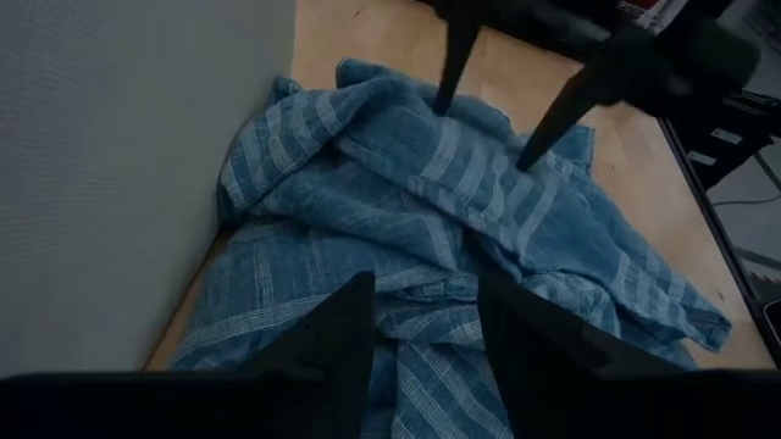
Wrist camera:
> How far left or right, up or down, and forward or back must the fingertips move to reach the patterned garment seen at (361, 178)?
left 2.5 centimeters / up 1.4 centimeters / forward 7.5 centimeters
